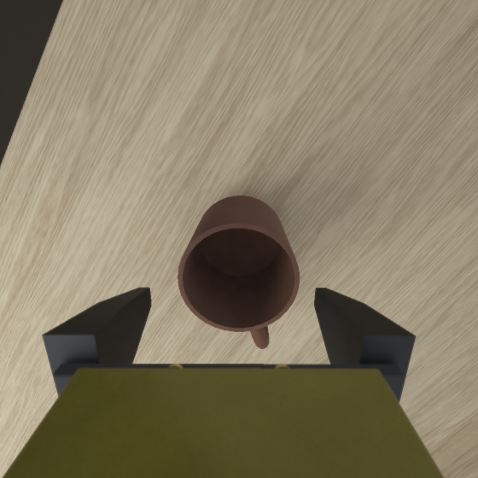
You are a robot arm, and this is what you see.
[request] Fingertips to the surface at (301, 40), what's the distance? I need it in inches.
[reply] 7.0 in.
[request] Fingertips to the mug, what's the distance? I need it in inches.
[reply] 3.9 in.
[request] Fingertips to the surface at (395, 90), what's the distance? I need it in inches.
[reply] 7.4 in.
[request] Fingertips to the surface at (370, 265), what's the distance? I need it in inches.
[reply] 6.1 in.
